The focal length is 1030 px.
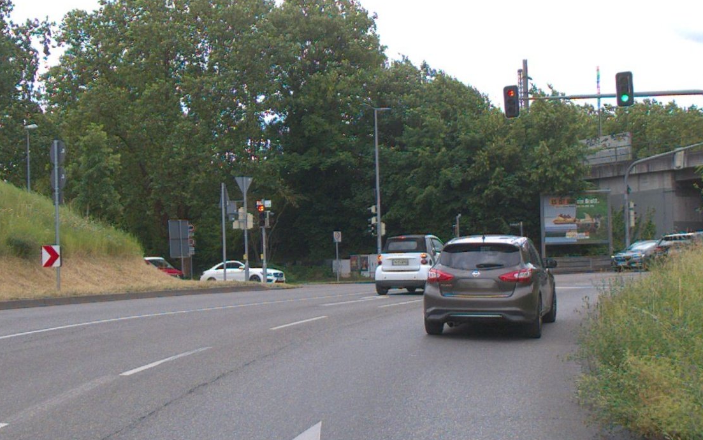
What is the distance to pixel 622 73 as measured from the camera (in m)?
33.4

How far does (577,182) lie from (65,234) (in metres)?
35.1

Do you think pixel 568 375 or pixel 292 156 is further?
pixel 292 156

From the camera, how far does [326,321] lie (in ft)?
61.8

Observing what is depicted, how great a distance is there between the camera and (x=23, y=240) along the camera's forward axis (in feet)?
91.8

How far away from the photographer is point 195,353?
13336 mm

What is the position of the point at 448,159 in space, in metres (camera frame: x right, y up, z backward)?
(5.64, 3.35, -60.99)

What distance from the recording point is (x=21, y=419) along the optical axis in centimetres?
836

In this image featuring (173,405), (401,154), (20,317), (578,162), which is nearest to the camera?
(173,405)

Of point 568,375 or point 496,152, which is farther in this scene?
point 496,152

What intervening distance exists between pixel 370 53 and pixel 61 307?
158 feet

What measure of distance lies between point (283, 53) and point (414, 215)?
12.4 metres

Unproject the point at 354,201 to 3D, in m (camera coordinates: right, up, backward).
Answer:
(0.20, 1.13, -66.65)

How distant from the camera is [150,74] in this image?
2632 inches

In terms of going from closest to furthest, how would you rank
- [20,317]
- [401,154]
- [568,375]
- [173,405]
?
1. [173,405]
2. [568,375]
3. [20,317]
4. [401,154]

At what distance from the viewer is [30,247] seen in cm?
2799

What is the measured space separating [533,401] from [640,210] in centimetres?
5511

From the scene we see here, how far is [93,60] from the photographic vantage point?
2564 inches

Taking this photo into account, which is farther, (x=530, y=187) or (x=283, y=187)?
(x=283, y=187)

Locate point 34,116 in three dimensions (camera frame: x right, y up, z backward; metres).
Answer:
(-17.54, 5.46, -55.92)

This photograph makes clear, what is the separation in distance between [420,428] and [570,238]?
5176 centimetres

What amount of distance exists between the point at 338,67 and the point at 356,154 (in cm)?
550

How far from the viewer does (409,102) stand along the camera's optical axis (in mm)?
63775
